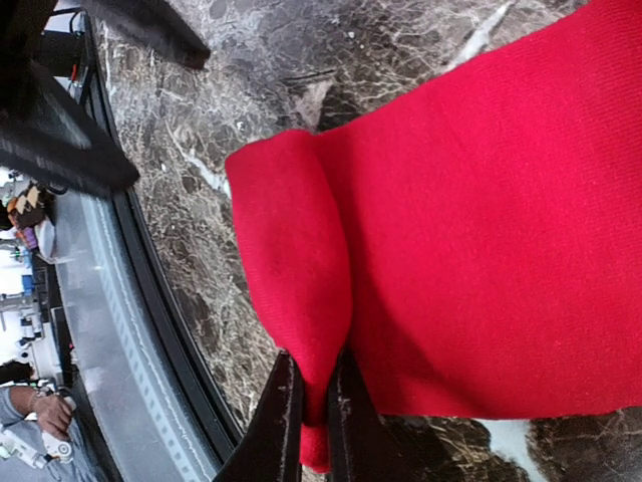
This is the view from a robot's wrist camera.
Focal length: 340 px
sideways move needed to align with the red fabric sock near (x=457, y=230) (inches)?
1.2 inches to the right
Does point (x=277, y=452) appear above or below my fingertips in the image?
Below
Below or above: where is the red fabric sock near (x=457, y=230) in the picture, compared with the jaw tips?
Above
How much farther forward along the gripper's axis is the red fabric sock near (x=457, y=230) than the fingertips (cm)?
Roughly 0.8 centimeters
